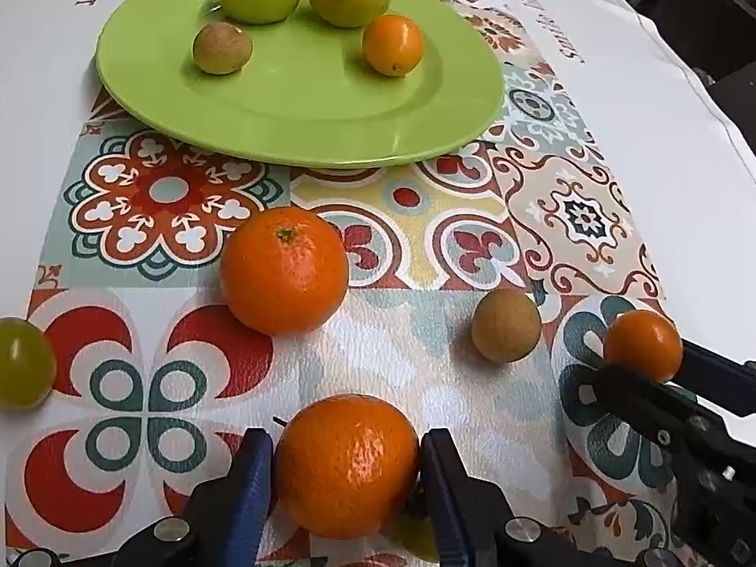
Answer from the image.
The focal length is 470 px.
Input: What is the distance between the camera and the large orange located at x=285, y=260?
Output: approximately 13.2 centimeters
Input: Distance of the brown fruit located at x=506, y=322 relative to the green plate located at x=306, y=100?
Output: approximately 13.7 centimeters
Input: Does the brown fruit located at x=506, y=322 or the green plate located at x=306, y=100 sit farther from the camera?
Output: the green plate
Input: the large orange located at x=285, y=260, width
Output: approximately 3.8 centimeters
